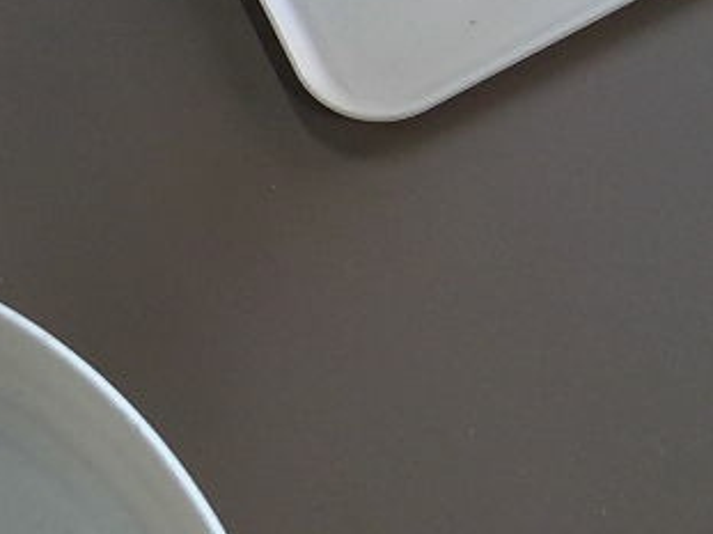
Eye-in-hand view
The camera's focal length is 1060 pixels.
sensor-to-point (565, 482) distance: 355 mm.
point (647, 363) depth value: 359 mm.
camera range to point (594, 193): 373 mm.
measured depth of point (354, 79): 390 mm.
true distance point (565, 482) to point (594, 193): 97 mm.
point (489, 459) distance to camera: 360 mm.
